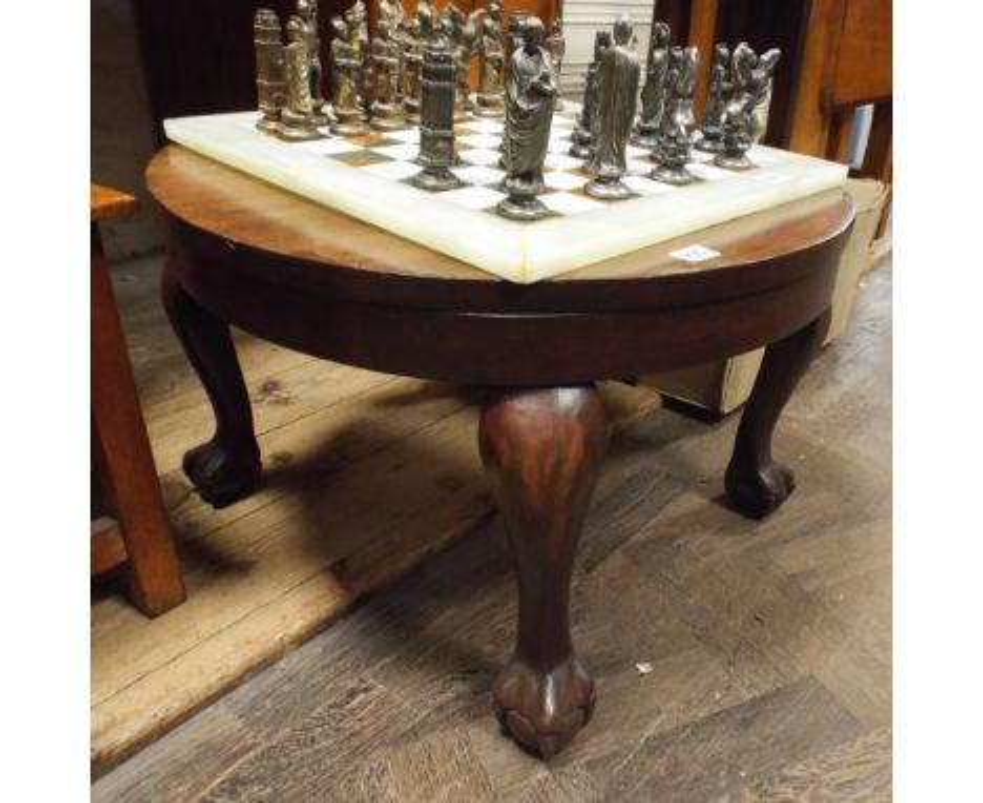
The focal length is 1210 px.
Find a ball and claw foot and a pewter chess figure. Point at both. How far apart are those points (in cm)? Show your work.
Ball and claw foot: pixel (545, 705), depth ≈ 97.1 cm
Pewter chess figure: pixel (528, 125), depth ≈ 87.0 cm
Difference in the image plane ≈ 44.2 cm
Depth difference = 97.1 − 87.0 = 10.1 cm
Distance = √(difference in the image plane² + depth difference²) = √(44.2² + 10.1²) = 45.3 cm
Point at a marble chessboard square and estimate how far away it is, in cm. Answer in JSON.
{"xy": [479, 192], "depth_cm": 94.9}
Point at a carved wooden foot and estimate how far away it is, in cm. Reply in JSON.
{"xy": [542, 549], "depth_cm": 90.6}
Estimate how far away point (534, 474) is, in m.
0.868
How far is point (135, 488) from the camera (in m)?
1.042
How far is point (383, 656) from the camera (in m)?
1.109
